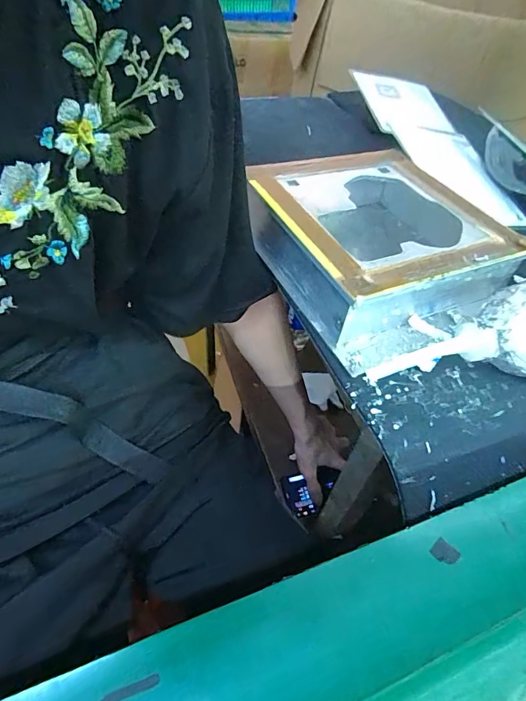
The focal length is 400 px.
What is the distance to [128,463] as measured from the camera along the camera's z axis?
0.37m

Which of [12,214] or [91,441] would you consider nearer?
[12,214]

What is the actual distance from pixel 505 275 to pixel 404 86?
1.466 feet

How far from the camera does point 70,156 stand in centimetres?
22.6

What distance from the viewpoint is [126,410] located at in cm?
37.7

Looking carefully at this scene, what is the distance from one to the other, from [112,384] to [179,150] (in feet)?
0.72

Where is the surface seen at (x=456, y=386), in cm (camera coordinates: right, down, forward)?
(15.4, 2.9, 31.9)

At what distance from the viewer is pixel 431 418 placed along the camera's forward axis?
11.56 inches

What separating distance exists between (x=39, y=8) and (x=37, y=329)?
0.20m

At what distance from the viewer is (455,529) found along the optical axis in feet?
0.74

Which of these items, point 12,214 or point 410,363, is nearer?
point 12,214

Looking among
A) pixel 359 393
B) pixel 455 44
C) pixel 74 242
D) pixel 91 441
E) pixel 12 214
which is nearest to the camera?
pixel 12 214

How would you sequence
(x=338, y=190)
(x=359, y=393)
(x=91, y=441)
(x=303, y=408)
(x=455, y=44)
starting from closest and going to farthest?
1. (x=359, y=393)
2. (x=91, y=441)
3. (x=338, y=190)
4. (x=303, y=408)
5. (x=455, y=44)

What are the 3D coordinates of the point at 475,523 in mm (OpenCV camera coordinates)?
(121, 99, 229)

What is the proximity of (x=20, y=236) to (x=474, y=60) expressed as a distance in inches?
35.29

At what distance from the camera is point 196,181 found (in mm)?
259

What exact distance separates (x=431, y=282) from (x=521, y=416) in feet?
0.40

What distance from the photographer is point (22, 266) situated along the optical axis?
252 mm

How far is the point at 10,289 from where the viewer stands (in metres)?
0.26

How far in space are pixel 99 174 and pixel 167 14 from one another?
0.09 m

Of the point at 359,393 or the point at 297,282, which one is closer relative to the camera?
the point at 359,393

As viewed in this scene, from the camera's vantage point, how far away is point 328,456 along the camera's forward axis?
0.62m

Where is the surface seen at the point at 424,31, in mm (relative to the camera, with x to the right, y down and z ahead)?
(304, -599, 754)
